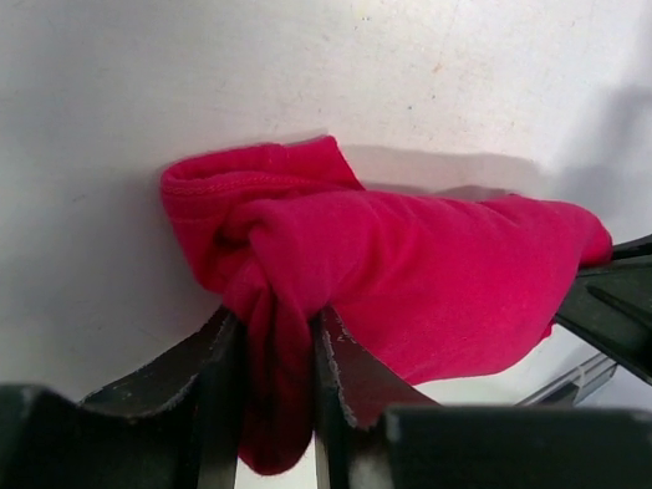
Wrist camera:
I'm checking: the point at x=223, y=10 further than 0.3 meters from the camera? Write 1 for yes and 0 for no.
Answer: 0
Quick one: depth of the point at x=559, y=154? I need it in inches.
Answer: Roughly 11.3 inches from the viewpoint.
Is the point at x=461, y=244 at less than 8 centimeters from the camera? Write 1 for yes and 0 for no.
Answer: 0
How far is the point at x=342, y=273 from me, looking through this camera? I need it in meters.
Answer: 0.137 meters, roughly.
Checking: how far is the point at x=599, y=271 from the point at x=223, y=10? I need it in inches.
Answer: Roughly 8.6 inches in a straight line.
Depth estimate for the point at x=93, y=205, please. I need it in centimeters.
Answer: That's 11.6 centimeters.
